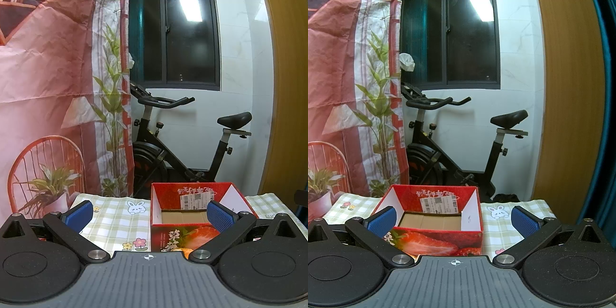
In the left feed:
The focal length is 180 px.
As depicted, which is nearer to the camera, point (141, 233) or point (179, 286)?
point (179, 286)

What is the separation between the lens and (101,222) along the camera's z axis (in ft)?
1.974

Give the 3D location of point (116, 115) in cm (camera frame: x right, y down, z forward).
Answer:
(-22.3, -22.8, 102.8)

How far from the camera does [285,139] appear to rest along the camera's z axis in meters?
0.735

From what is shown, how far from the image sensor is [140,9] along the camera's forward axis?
4.723 ft

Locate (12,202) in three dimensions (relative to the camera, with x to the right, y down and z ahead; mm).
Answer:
(-457, 152, 420)

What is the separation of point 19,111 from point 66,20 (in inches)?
16.92

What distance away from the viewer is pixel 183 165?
1323 mm

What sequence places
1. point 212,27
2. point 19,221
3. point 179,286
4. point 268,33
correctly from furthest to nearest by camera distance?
1. point 212,27
2. point 268,33
3. point 19,221
4. point 179,286

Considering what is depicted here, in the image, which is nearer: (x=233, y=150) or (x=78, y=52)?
(x=78, y=52)

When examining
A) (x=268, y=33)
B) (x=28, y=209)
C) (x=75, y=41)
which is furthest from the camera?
(x=268, y=33)

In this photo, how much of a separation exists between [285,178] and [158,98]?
1086mm

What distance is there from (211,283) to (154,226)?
403 millimetres

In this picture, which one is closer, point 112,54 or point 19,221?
point 19,221

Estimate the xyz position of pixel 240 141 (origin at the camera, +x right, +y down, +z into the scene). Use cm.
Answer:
(74.7, -11.4, 139.9)

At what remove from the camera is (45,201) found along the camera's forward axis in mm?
568

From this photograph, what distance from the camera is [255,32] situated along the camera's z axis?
37.08 inches

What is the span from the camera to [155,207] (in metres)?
0.561

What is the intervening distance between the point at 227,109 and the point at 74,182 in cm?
126.6

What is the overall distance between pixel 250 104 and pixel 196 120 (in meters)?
0.496

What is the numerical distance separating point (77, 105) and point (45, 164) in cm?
29.3

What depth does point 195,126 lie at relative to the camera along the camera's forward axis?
1486 mm

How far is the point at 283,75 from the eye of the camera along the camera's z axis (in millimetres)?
645
